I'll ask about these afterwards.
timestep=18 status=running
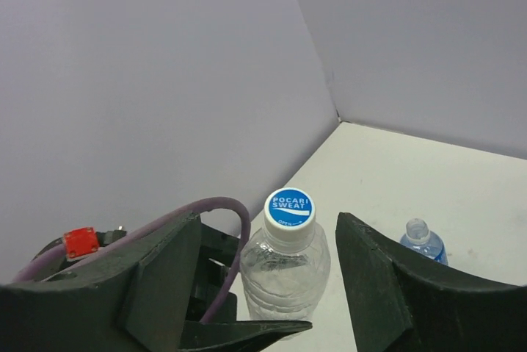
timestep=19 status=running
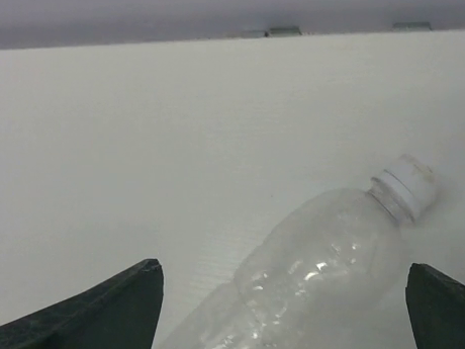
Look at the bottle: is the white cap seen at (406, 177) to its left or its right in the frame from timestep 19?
right
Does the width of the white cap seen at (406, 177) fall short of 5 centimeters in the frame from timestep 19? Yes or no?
Yes.
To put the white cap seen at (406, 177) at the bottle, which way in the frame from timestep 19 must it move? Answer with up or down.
down
